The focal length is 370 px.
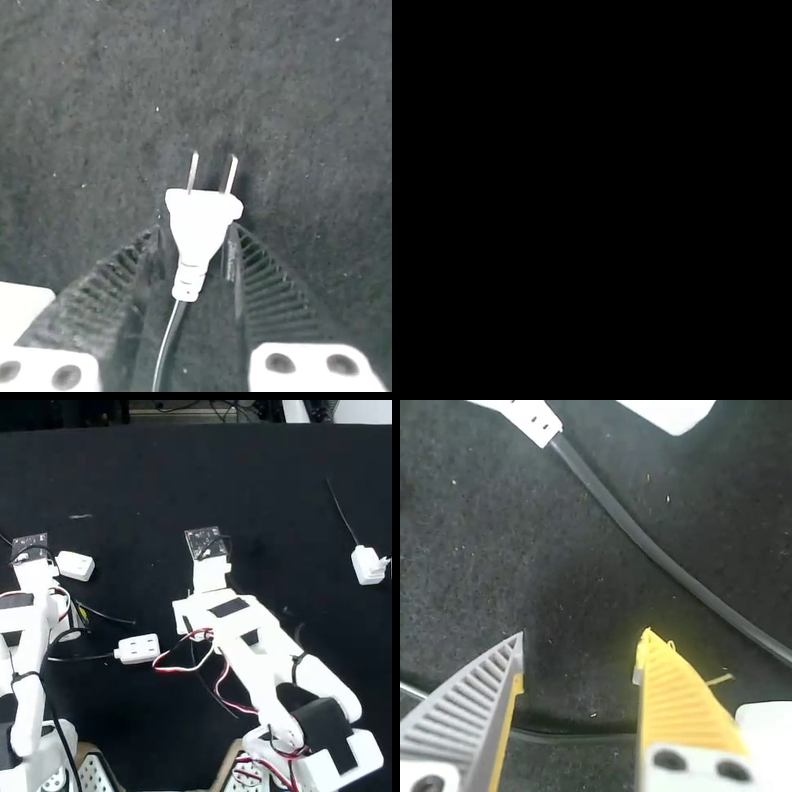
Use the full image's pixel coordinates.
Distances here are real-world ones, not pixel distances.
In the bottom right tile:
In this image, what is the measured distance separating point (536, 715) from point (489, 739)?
0.06 meters

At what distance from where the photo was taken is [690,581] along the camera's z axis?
131mm

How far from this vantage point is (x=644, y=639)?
0.12 m

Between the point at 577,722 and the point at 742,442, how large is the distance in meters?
0.11

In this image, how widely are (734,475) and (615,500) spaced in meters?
0.04

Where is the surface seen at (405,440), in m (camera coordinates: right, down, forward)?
(-0.058, -0.047, 0.109)

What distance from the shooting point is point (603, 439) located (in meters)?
0.12

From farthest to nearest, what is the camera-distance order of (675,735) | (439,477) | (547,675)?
(547,675) > (439,477) > (675,735)

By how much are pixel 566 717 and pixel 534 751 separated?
1.8cm

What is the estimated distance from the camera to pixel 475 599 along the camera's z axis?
0.407ft

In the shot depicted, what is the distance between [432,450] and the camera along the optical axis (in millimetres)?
110

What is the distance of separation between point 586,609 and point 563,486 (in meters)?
0.04

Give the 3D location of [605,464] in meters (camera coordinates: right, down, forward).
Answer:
(0.003, -0.042, 0.118)

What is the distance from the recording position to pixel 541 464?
0.12 metres

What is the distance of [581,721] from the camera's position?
0.14 metres

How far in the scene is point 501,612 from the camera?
0.415ft

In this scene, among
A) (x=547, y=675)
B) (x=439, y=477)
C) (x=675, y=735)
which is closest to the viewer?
(x=675, y=735)

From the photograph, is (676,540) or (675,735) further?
(676,540)

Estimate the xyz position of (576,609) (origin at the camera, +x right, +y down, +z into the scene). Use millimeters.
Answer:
(-7, 5, 129)

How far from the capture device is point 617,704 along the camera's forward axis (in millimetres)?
141

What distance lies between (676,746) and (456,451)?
0.10m

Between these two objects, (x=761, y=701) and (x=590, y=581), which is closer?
(x=590, y=581)
